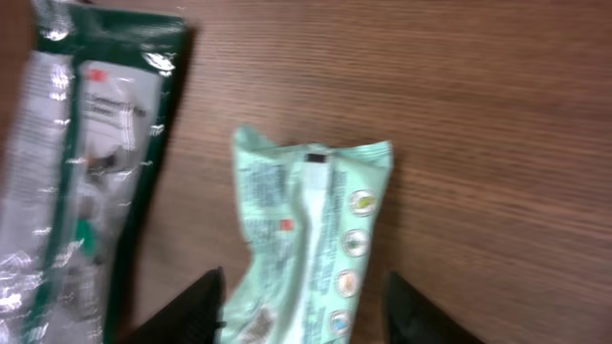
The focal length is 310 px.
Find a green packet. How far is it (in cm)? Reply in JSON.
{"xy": [311, 186], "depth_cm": 15.0}
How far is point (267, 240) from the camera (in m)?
0.15
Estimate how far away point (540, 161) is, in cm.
14.4
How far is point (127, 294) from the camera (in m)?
0.22
